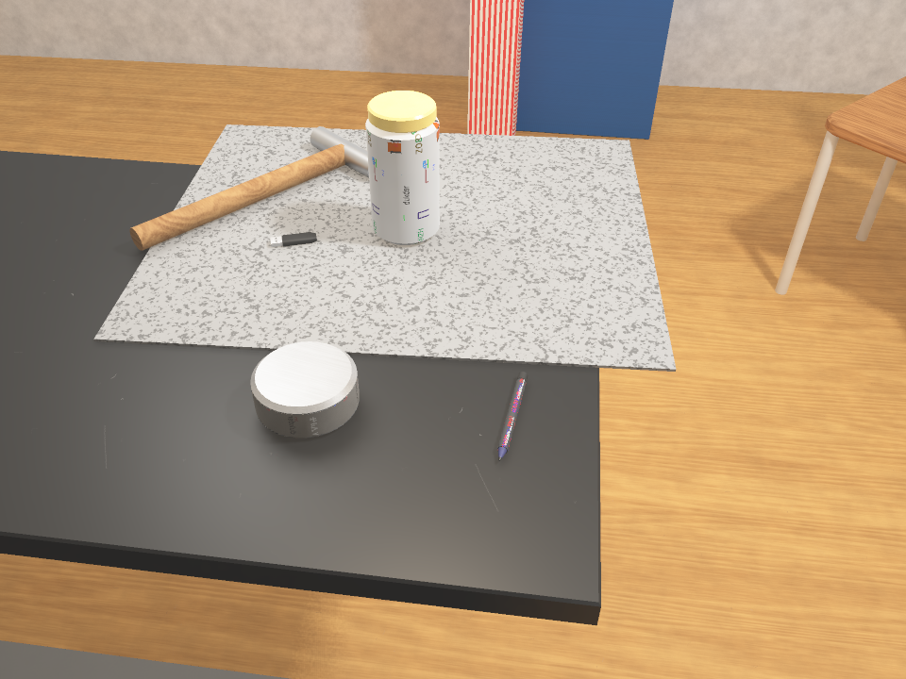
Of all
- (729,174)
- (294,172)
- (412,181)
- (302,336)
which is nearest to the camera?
(302,336)

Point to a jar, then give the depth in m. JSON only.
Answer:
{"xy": [404, 166], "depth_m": 0.793}

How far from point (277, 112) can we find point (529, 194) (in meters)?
2.08

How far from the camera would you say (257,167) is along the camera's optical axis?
98.2cm

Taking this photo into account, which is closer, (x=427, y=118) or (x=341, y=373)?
(x=341, y=373)

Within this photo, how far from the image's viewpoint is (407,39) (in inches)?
117.58

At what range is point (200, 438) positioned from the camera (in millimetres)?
653

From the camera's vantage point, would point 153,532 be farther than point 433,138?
No

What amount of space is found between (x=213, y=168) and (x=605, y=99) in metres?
1.88

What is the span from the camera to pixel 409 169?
31.31 inches

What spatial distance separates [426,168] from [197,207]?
0.25m

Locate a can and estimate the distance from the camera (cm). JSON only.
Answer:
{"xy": [305, 389], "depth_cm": 64.6}

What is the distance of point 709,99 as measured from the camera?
2918mm

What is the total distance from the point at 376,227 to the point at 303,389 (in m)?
0.26

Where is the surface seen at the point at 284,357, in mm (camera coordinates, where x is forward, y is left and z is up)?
(675, 138, -15)

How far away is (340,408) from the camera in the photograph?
647mm

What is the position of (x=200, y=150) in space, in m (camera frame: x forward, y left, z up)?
(2.598, 0.796, 0.596)

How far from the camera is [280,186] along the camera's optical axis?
922 millimetres

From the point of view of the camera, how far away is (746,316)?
198.1 cm
